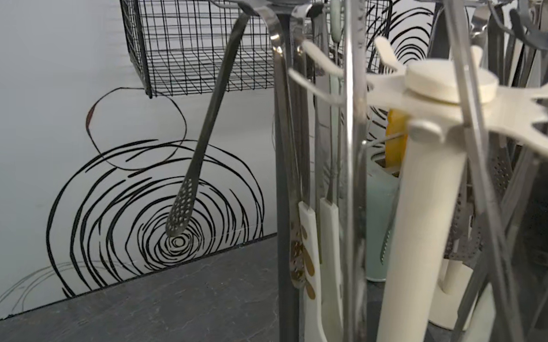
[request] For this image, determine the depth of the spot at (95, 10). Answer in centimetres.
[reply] ~50.4 centimetres.
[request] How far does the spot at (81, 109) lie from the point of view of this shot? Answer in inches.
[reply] ~21.6 inches.
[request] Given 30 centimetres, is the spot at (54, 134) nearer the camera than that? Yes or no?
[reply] No.
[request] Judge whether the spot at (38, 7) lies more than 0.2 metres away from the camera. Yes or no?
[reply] Yes.
